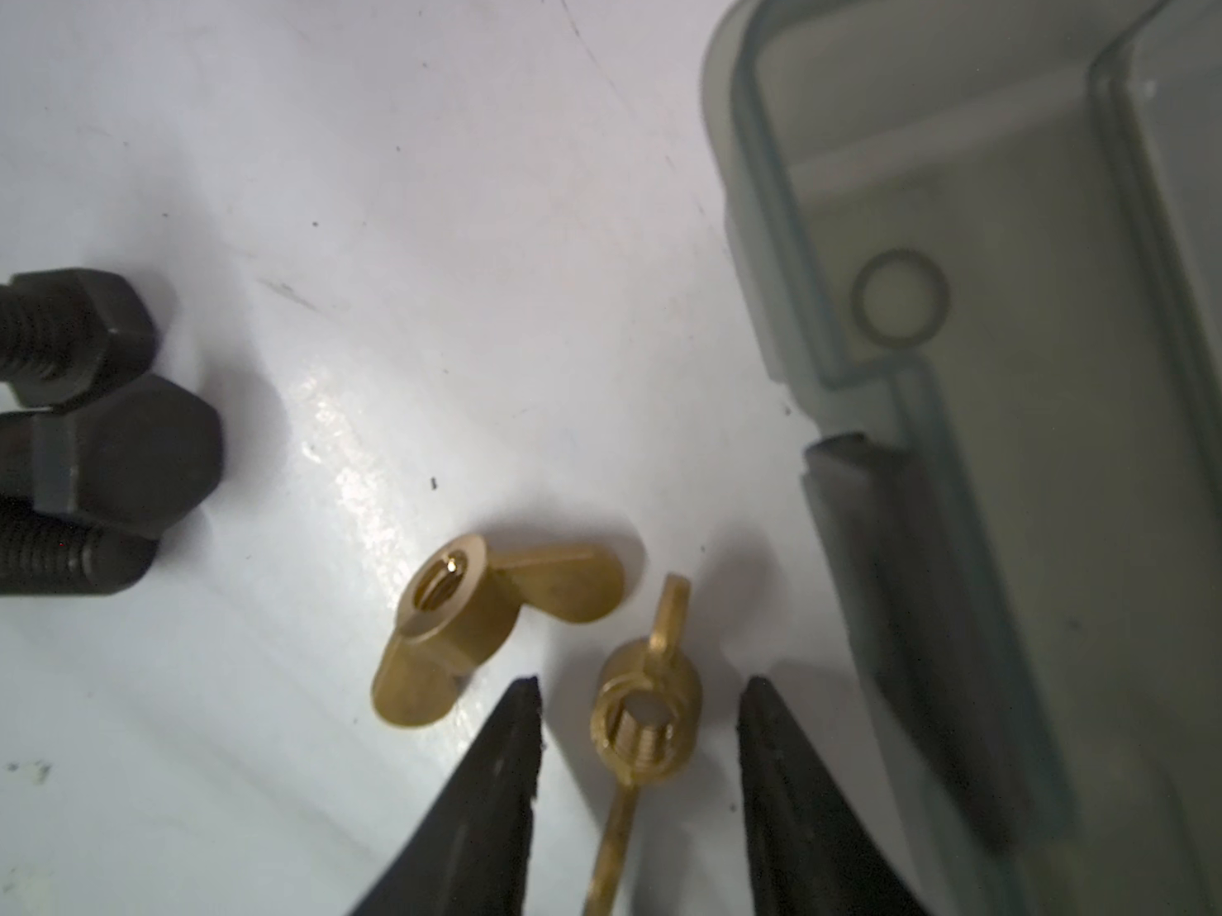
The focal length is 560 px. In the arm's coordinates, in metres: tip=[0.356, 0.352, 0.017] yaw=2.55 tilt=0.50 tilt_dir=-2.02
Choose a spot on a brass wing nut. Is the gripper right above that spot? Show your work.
Brass wing nut: pixel (464, 597)
Going straight down, the gripper lands at: (643, 725)
Offset right in the picture ~ -0.026 m
Offset up in the picture ~ 0.023 m
Picture right, in the arm's axes = (cos(yaw), sin(yaw)) = (cos(2.55), sin(2.55)) = (-0.830, 0.558)
Picture up, in the arm's axes = (-sin(yaw), cos(yaw)) = (-0.558, -0.830)
Move = offset right * picture right + offset up * picture up = -0.026 * (-0.830, 0.558) + 0.023 * (-0.558, -0.830) = (0.009, -0.034) m
New position = tip + move = (0.356, 0.352) + (0.009, -0.034) = (0.365, 0.318) m
Distance to move = sqrt(0.009**2 + (-0.034)**2) = 0.035 m
Lined up (within 0.02 m)? 0.035 >= 0.02, so no
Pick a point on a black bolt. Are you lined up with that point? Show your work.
Black bolt: pixel (62, 335)
Going straight down, the gripper lands at: (643, 725)
Offset right in the picture ~ -0.100 m
Offset up in the picture ~ 0.061 m
Picture right, in the arm's axes = (cos(yaw), sin(yaw)) = (cos(2.55), sin(2.55)) = (-0.830, 0.558)
Picture up, in the arm's axes = (-sin(yaw), cos(yaw)) = (-0.558, -0.830)
Move = offset right * picture right + offset up * picture up = -0.100 * (-0.830, 0.558) + 0.061 * (-0.558, -0.830) = (0.049, -0.106) m
New position = tip + move = (0.356, 0.352) + (0.049, -0.106) = (0.405, 0.246) m
Distance to move = sqrt(0.049**2 + (-0.106)**2) = 0.117 m
Lined up (within 0.02 m)? 0.117 >= 0.02, so no
